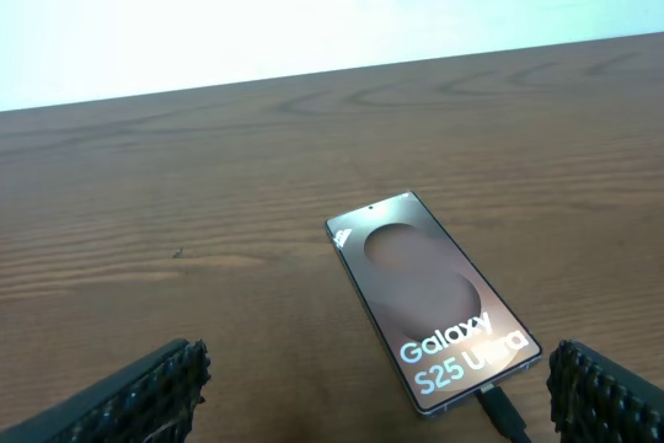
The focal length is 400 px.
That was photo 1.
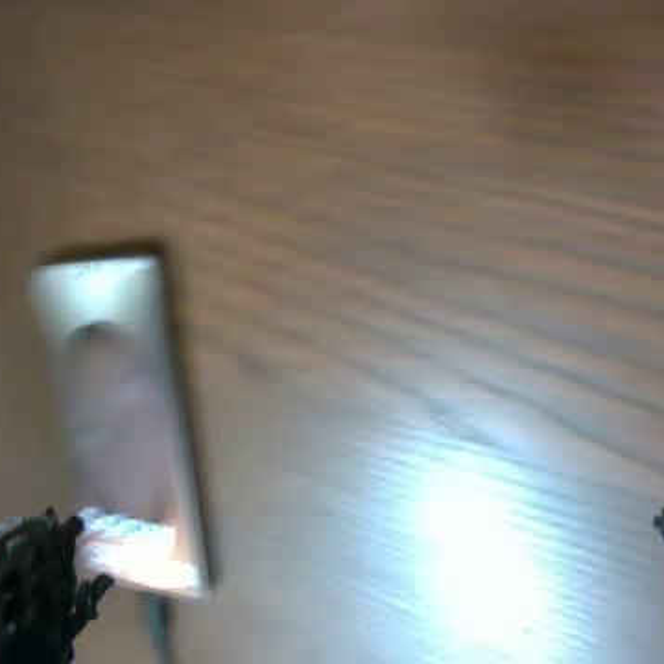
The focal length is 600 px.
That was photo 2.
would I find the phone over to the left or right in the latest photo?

left

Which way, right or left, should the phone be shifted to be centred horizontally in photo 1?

left

